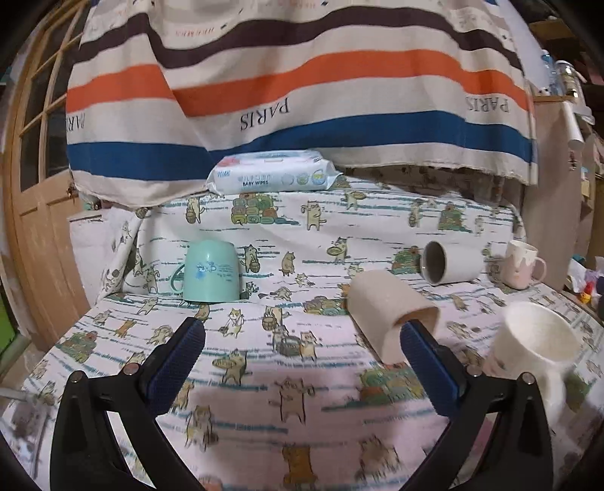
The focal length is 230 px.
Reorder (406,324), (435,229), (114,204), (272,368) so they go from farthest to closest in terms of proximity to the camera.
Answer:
(435,229) → (114,204) → (272,368) → (406,324)

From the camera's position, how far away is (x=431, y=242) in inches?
14.97

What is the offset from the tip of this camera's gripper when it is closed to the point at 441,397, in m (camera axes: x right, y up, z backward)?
(0.051, -0.018, 0.070)

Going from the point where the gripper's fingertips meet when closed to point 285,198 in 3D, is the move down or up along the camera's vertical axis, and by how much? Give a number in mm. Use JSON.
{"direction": "up", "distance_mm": 122}

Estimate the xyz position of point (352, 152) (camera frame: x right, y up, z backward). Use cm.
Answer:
(10.2, 19.7, -41.7)

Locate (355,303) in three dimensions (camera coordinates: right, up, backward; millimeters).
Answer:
(65, -61, -267)

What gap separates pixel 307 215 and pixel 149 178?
27.8 centimetres

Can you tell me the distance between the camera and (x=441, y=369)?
0.216ft

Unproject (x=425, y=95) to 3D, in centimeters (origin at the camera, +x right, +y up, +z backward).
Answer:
(23.2, 29.2, -31.3)

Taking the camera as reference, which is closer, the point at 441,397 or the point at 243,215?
the point at 441,397

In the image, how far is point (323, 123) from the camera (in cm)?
39.1

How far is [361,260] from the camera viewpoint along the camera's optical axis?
424mm

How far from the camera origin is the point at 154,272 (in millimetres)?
369

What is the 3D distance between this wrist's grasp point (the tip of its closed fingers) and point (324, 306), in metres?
0.191

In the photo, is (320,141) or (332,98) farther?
(320,141)

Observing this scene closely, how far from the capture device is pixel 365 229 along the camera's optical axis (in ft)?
1.295

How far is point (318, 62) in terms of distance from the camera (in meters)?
0.333

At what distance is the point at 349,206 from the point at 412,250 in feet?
0.538

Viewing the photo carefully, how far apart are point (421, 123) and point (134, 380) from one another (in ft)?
1.621

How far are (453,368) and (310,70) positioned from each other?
48.4 cm

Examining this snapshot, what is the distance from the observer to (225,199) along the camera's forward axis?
35.3cm

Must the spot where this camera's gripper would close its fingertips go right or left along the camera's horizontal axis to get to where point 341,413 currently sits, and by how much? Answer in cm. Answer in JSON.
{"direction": "right", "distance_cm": 3.5}

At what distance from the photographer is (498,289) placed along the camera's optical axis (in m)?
0.335

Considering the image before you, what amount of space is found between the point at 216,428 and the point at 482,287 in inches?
18.71

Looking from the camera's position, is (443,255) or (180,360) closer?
(180,360)

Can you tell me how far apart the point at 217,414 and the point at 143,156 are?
377 mm

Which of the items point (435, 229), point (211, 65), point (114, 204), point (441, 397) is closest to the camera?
point (441, 397)
